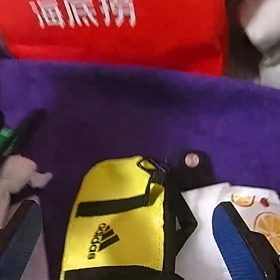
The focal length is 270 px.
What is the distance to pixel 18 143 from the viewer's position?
0.753 feet

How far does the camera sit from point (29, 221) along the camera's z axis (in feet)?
0.31

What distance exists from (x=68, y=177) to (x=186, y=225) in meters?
0.11

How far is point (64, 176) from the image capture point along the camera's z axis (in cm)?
21.3

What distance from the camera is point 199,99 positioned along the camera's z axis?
216 mm

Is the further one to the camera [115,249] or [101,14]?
[101,14]

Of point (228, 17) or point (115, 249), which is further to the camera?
point (228, 17)

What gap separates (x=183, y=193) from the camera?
160 millimetres

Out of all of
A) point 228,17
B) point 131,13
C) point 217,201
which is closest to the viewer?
point 217,201

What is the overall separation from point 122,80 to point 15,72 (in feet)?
0.40

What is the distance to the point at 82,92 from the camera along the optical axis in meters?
0.25

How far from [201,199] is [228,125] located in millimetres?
82

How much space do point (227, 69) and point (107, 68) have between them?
0.12m

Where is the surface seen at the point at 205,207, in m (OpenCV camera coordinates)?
(0.038, 0.039, 0.151)

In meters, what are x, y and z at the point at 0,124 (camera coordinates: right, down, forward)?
(-0.101, -0.011, 0.178)

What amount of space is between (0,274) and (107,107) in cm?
18.9

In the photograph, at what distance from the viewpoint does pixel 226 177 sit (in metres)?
0.19

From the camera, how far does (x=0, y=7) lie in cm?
21.3

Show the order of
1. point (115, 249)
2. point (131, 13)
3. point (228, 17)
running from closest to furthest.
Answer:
point (115, 249)
point (131, 13)
point (228, 17)

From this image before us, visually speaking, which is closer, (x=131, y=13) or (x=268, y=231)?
(x=268, y=231)

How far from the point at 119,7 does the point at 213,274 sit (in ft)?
0.62

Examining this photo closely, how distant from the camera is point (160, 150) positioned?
8.44 inches

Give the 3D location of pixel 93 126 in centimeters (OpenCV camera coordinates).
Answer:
(-4.1, -1.2, 23.6)
